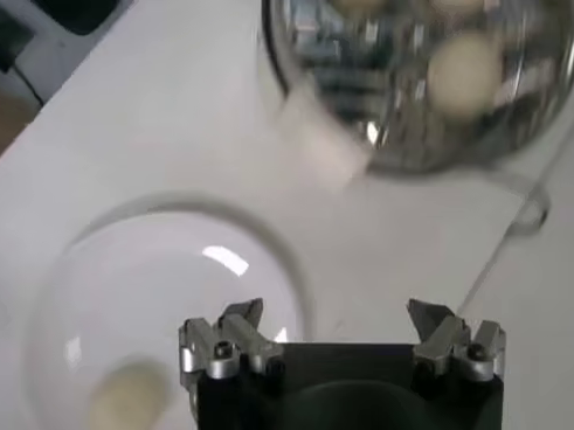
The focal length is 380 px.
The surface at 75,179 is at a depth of 46.2 centimetres.
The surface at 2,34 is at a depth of 88.0 centimetres.
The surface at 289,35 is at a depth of 35.9 centimetres.
